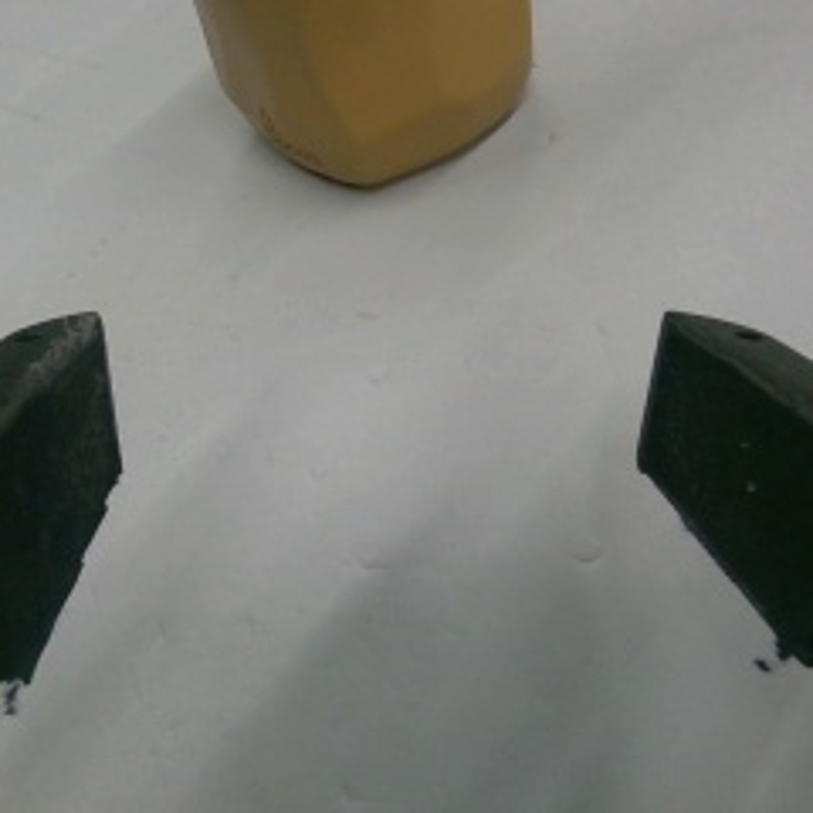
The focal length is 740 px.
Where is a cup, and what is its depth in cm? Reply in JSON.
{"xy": [364, 79], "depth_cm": 16.0}
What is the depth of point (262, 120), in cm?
18.5
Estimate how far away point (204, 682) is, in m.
0.12
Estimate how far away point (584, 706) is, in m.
0.11
